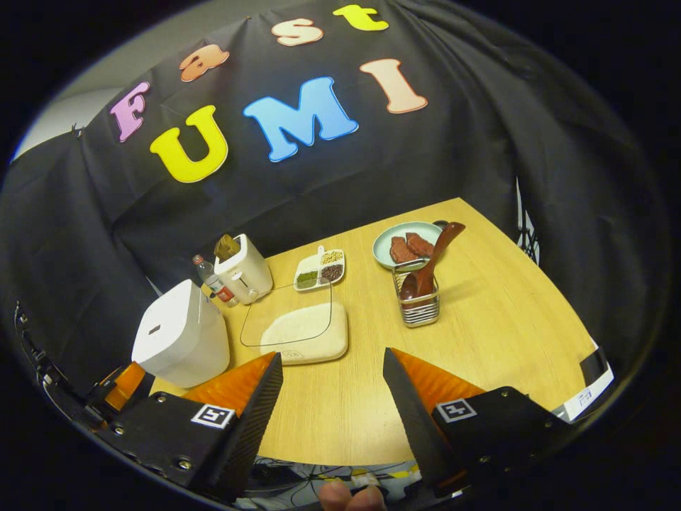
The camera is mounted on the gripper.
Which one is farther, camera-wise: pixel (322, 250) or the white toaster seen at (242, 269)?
Pixel (322, 250).
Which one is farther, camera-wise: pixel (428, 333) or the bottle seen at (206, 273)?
The bottle seen at (206, 273).
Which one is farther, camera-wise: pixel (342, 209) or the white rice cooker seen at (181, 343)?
Pixel (342, 209).
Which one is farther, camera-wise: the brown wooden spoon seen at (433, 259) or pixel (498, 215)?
Pixel (498, 215).
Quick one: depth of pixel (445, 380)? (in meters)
I'd say 0.092 m.
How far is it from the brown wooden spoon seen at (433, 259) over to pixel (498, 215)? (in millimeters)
Roughly 660 mm.
